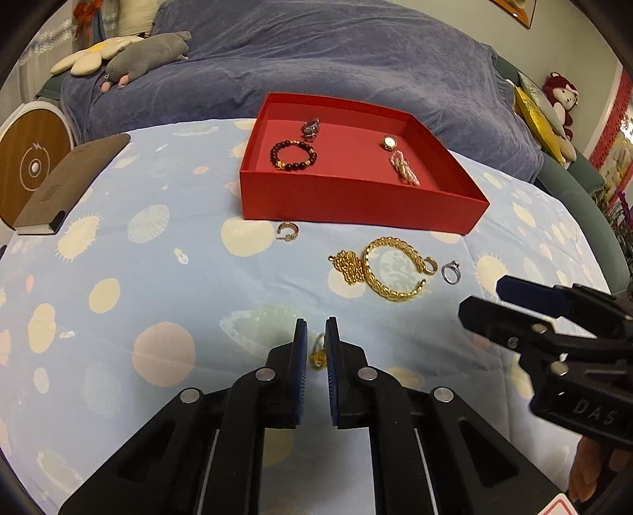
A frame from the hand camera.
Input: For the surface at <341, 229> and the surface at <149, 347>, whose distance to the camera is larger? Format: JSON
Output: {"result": "surface at <341, 229>"}
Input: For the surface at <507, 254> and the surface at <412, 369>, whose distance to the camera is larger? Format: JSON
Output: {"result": "surface at <507, 254>"}
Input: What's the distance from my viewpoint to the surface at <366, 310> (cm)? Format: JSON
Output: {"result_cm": 17.1}
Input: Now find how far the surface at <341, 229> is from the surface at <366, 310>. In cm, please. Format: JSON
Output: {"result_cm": 7.7}
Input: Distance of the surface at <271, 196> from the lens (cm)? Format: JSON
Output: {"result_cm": 18.5}
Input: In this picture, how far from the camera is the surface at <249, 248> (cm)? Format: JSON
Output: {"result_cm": 18.7}
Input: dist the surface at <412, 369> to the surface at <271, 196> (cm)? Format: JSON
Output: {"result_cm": 16.5}
